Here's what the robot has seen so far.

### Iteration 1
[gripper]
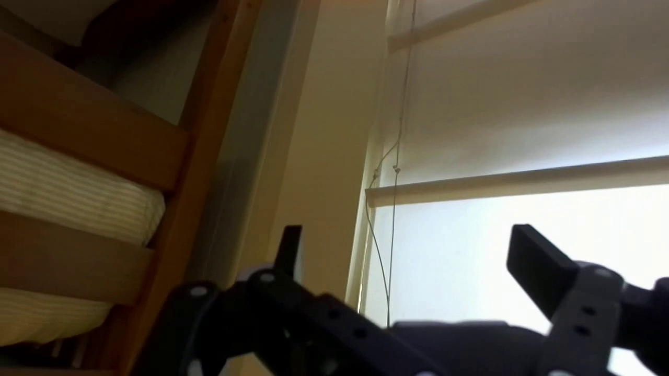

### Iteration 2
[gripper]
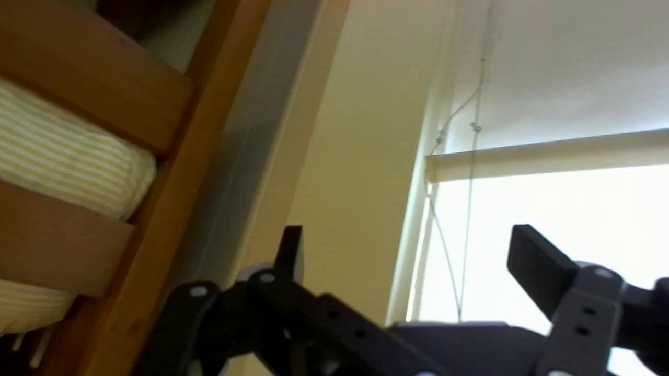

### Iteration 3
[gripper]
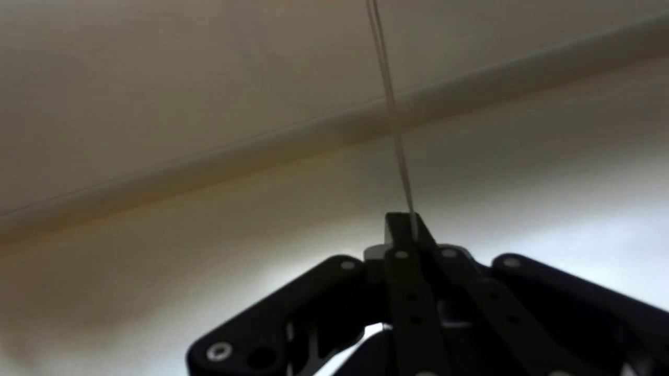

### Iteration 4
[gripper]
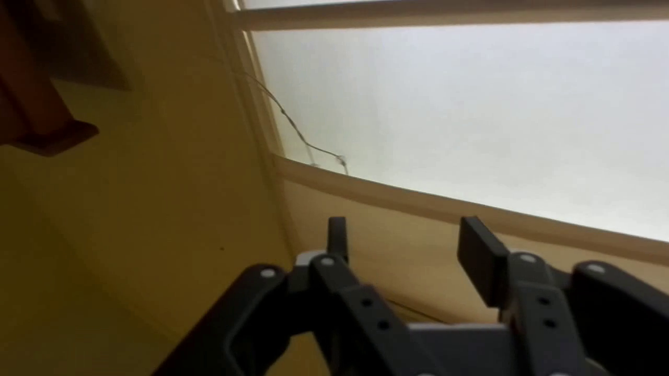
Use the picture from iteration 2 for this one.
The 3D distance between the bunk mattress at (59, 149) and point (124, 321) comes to 6.7 inches.
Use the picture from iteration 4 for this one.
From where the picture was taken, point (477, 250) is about 5.8 inches away.
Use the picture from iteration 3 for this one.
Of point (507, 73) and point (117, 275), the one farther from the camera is point (117, 275).
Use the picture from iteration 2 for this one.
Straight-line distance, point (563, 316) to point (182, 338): 3.5 inches.
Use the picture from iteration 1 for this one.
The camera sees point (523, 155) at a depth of 14.3 inches.
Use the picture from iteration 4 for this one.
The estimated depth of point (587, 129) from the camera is 10.7 inches.
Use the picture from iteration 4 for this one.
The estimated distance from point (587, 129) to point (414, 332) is 9.9 inches.
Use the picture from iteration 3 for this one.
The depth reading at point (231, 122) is 10.5 inches.
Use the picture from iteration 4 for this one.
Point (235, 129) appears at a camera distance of 17.9 inches.
